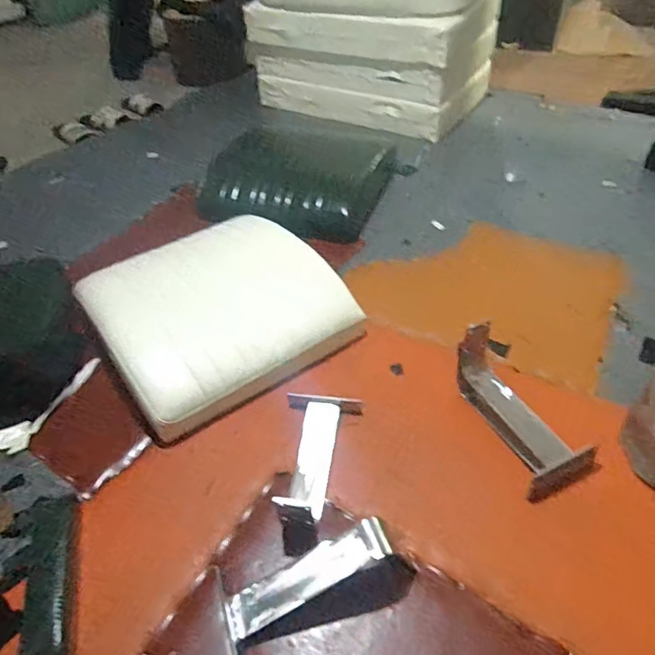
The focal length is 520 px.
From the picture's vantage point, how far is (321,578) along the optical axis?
750 mm

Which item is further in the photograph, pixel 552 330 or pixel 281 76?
pixel 281 76

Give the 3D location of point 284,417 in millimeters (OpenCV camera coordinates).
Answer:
(-86, 181, 1052)

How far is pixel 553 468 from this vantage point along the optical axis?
88.5cm

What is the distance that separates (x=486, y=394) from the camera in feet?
3.258

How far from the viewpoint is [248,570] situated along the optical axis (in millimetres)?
814

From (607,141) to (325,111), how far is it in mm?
1063

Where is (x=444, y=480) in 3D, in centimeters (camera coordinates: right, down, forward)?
(20.9, 27.3, 92.9)

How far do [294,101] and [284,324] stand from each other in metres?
1.464

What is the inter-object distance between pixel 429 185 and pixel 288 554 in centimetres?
127.7

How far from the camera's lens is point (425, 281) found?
1462 millimetres

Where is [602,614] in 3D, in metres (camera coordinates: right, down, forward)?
(0.406, 0.424, 0.772)

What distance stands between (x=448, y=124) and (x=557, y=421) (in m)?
1.405

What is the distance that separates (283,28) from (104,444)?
176.0 centimetres

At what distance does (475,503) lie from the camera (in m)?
0.895

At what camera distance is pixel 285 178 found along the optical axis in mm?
1564

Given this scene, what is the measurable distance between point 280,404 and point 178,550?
32.1cm

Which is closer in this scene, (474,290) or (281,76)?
(474,290)

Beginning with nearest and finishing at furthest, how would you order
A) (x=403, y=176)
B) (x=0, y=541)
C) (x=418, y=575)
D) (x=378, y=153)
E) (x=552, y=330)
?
(x=418, y=575), (x=0, y=541), (x=552, y=330), (x=378, y=153), (x=403, y=176)

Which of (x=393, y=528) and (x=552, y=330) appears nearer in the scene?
(x=393, y=528)

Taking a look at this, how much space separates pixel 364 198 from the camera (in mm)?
1508

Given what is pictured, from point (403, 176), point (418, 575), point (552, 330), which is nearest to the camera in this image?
point (418, 575)

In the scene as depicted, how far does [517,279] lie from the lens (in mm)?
1456
